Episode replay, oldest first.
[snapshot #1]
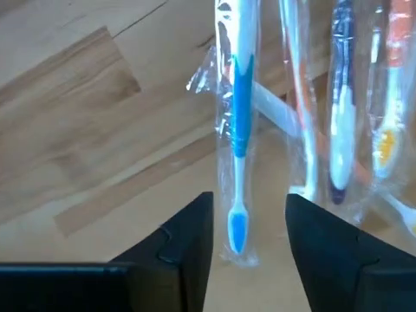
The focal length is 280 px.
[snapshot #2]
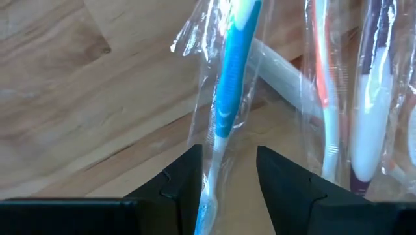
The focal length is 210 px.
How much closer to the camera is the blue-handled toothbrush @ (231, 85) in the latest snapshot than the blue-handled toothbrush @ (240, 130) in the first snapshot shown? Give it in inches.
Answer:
3 in
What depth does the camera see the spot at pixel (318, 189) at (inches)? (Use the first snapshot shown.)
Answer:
7 in
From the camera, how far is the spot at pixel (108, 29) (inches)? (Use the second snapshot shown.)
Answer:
4 in
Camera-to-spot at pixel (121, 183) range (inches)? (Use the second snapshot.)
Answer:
5 in
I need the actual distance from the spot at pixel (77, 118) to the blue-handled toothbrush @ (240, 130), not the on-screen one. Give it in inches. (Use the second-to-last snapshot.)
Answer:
4 in
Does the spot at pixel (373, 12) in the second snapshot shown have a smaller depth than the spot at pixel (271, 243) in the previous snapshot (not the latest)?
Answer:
Yes
